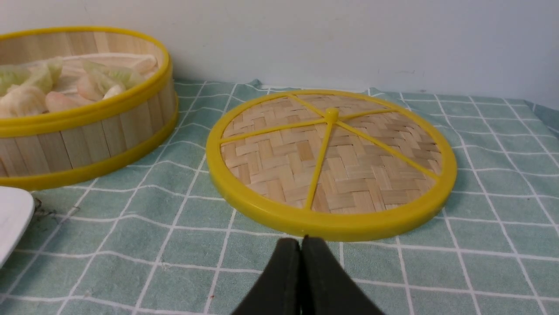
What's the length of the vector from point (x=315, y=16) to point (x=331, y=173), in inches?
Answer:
It's about 9.2 inches.
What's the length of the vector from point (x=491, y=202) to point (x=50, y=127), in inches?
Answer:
It's about 15.4 inches.
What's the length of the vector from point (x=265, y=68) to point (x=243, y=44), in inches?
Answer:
It's about 1.7 inches.
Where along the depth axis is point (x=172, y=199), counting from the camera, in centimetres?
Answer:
Point (x=172, y=199) sits about 35.3 centimetres away.
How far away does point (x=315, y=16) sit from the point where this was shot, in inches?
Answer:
Maybe 19.4 inches.
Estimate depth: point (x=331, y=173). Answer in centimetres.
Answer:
Point (x=331, y=173) sits about 35.6 centimetres away.
